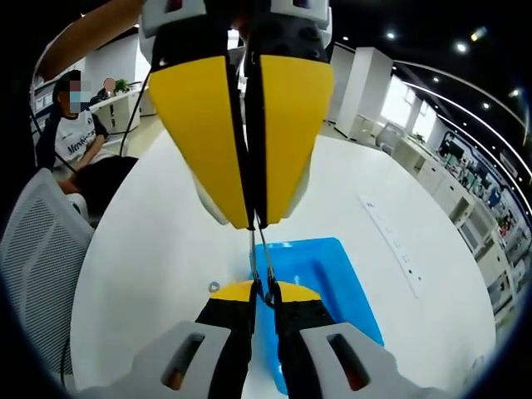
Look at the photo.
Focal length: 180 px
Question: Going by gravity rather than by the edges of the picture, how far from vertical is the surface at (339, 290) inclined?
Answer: 7 degrees.

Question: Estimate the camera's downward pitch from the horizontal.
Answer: 40 degrees.

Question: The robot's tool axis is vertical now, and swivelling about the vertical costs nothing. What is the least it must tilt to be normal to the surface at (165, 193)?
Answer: 0 degrees.

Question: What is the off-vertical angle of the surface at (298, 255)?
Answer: 3 degrees.

